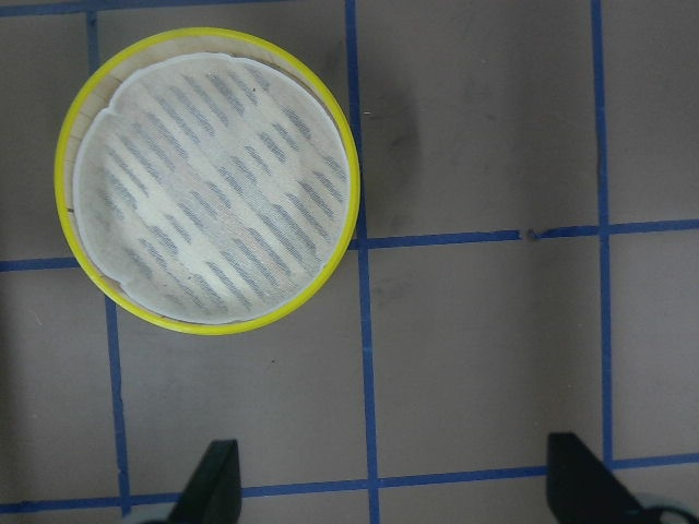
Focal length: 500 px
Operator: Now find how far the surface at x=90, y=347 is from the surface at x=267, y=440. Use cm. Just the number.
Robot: 19.1
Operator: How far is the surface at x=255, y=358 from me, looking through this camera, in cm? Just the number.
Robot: 49.0
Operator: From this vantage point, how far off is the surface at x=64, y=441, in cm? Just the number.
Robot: 48.3
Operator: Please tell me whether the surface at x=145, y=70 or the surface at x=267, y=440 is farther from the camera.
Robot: surface at x=267, y=440
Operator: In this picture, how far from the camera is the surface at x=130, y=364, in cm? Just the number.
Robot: 48.1
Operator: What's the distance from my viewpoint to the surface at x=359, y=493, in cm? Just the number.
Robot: 50.8
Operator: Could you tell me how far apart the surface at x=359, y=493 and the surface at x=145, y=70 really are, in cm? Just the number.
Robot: 44.1
